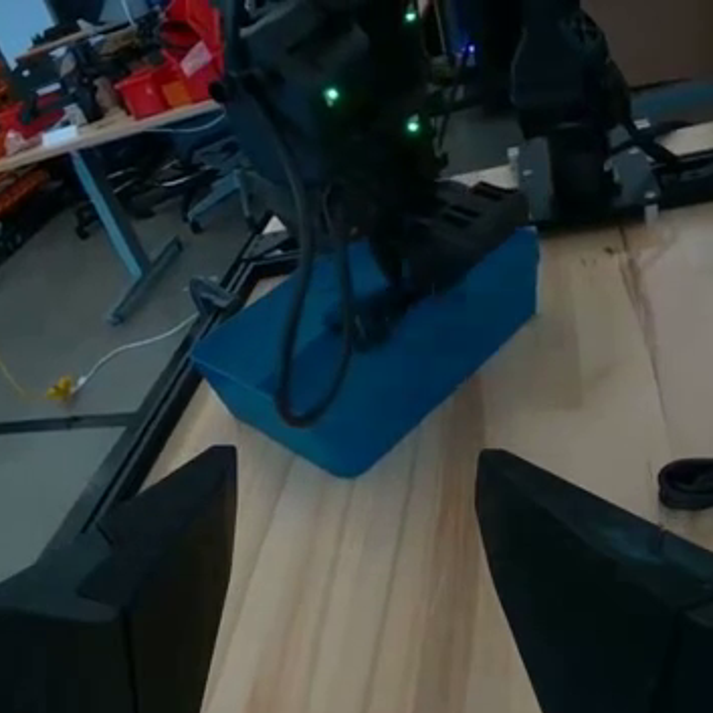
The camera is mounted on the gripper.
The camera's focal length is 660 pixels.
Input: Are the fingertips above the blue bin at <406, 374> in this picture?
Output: No.
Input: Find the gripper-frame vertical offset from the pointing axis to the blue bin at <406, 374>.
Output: It's 10.5 cm down.
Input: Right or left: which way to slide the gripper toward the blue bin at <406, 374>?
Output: Going by the photo, right.
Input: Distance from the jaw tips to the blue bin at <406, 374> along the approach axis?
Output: 33.8 cm more.
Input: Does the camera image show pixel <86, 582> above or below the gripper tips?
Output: In the camera image, pixel <86, 582> is below the gripper tips.
